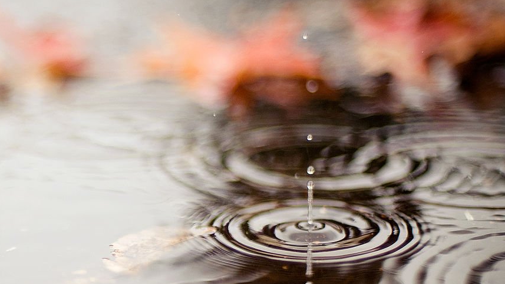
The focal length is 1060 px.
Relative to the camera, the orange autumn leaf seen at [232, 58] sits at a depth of 60 centimetres.
